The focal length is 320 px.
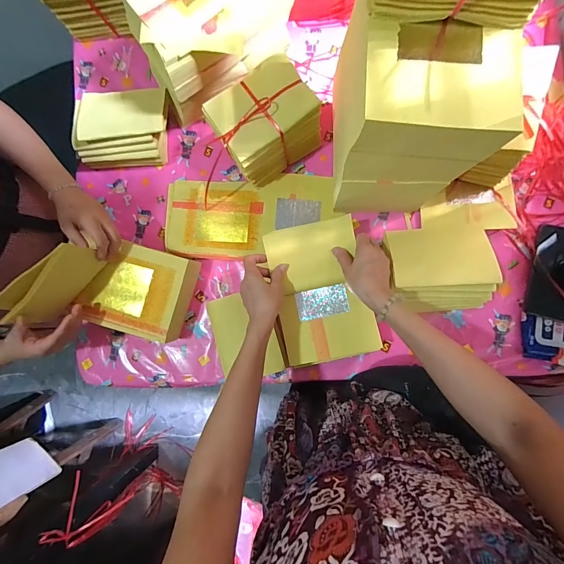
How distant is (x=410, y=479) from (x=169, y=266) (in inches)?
18.81

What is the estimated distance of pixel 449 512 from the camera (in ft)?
0.789

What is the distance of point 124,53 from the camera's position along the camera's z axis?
0.693 meters

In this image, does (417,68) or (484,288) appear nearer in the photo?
(417,68)

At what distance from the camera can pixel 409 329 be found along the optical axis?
422mm

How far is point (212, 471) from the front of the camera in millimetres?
355

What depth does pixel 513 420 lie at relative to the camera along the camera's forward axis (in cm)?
32.9

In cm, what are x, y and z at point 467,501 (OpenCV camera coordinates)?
(14.2, 16.8, 24.8)

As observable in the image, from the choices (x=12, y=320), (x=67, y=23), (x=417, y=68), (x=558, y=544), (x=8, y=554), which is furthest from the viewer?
(x=8, y=554)

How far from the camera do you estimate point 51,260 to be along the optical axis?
0.482 m

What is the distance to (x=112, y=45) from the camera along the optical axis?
0.701m

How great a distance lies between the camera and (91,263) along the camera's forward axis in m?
0.558

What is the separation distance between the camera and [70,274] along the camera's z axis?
53.3 centimetres

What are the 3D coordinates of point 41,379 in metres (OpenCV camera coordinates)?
(-1.061, 0.432, 1.433)

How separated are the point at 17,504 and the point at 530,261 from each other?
1.435m

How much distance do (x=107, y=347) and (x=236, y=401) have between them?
389mm

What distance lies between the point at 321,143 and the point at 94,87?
49.9cm

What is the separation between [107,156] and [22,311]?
32.2cm

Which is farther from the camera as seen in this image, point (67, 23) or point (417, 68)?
point (67, 23)

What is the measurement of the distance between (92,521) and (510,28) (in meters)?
1.419

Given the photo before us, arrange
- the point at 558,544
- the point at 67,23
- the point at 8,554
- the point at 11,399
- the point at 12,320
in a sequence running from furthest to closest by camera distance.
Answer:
1. the point at 11,399
2. the point at 8,554
3. the point at 67,23
4. the point at 12,320
5. the point at 558,544

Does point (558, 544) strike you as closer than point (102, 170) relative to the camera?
Yes

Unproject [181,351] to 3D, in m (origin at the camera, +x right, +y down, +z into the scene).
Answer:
(-0.202, 0.140, 0.653)
